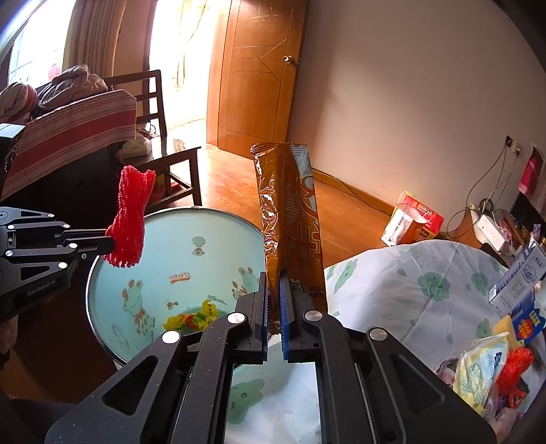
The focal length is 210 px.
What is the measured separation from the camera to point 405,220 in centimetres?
107.3

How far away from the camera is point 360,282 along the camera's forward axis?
22.3 cm

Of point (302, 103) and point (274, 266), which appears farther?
point (302, 103)

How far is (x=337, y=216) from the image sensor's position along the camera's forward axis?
138.9cm

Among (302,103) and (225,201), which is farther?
(302,103)

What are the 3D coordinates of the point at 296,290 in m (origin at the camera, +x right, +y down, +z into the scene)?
(0.013, 0.033, 0.101)

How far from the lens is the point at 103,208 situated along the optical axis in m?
0.67

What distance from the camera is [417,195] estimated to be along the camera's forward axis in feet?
4.28

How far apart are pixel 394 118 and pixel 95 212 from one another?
181.4 cm

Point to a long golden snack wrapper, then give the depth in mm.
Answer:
(290, 222), 124 mm

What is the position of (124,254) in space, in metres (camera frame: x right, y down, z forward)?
(-0.137, 0.028, 0.162)

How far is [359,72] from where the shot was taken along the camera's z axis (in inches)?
44.46

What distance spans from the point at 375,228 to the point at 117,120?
1.55 metres

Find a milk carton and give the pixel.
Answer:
(515, 283)

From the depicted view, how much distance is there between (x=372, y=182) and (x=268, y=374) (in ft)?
5.34

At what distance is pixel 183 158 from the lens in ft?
2.93

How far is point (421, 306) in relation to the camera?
175 mm

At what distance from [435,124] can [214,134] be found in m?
2.06

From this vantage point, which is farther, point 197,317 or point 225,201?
point 225,201
